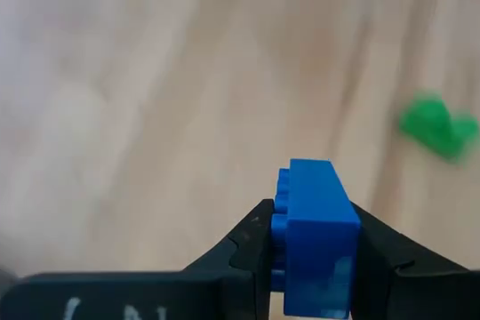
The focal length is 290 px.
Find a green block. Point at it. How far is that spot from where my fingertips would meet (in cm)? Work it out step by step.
Where the fingertips would meet: at (300, 213), depth ≈ 11.0 cm
Green block: at (447, 132), depth ≈ 25.4 cm
Forward = object depth − fingertip depth = 25.4 − 11.0 = 14.4 cm
Right of the fingertips ≈ 14.5 cm
Down from the fingertips ≈ -4.6 cm
Distance = √(forward² + right² + down²) = √(14.4² + 14.5² + (-4.6)²) = 20.9 cm
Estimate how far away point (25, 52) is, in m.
0.308
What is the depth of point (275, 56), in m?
0.306
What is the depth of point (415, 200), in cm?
26.4
